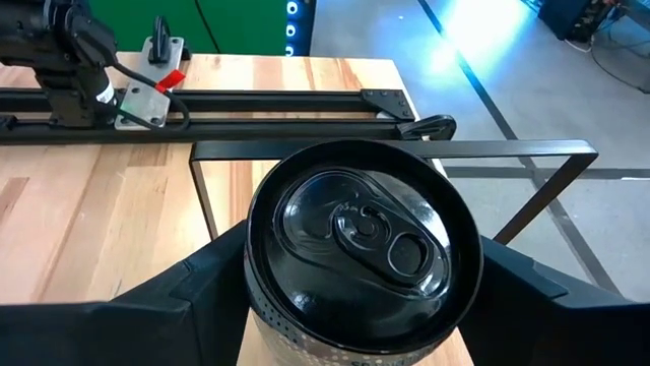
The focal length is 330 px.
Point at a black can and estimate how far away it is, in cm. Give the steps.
Position in the image: (364, 265)
Endpoints: (246, 253), (481, 253)
Apparent size = 481 − 246 = 235 px
Real size ≈ 5.7 cm
Distance = focal length × real size / apparent size = 330 × 5.7 / 235 = 8.0 cm
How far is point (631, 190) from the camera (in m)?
1.640
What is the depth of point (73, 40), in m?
0.276
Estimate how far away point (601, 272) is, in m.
1.318
